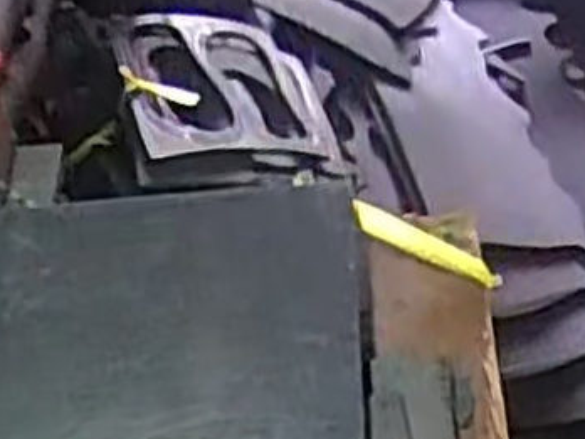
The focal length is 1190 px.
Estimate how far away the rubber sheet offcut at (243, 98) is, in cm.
182.4
